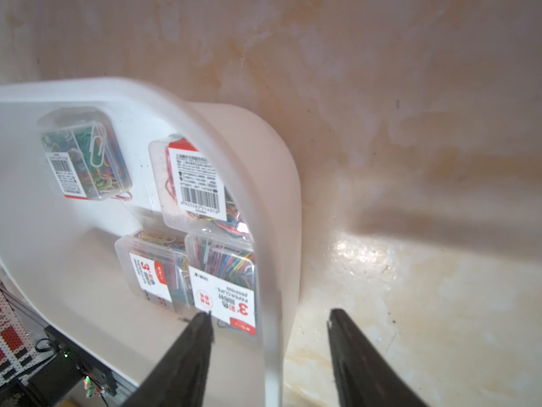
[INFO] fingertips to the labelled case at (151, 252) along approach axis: 0.066 meters
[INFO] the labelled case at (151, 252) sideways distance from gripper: 0.084 meters left
